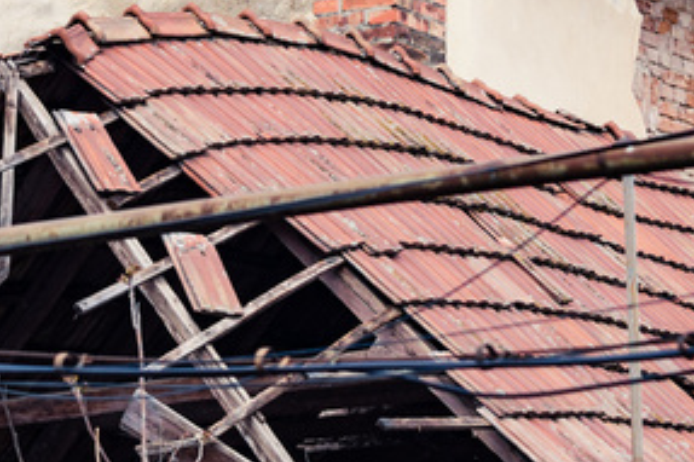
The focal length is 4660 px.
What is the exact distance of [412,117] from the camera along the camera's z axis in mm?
22662

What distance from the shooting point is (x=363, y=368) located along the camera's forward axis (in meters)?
15.4

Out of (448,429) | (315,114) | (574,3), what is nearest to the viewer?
(448,429)

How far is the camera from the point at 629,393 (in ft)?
63.7

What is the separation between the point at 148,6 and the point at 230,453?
9733mm

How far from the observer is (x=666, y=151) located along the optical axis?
11306 millimetres

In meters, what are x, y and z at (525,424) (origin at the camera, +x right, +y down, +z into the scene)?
(0.69, 0.74, 17.88)

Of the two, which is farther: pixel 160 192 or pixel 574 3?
pixel 574 3

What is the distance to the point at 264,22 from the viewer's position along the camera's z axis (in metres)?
22.8

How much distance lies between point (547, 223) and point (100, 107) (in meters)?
3.05

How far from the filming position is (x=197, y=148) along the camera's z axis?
1925 cm

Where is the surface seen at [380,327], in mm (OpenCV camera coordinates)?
(133, 380, 18306)

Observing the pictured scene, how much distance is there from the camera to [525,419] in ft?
58.9

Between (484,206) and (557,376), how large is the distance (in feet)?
8.26

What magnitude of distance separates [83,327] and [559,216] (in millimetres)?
2277

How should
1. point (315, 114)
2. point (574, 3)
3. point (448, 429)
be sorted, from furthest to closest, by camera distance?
point (574, 3)
point (315, 114)
point (448, 429)

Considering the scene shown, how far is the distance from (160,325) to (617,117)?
7366 millimetres

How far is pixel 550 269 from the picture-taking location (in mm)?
21331

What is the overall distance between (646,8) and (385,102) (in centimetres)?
728

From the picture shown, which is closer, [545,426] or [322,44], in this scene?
[545,426]

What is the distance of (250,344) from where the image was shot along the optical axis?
21331mm

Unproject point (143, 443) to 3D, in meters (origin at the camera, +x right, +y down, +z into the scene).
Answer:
(-0.78, 0.82, 17.85)

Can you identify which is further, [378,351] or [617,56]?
[617,56]
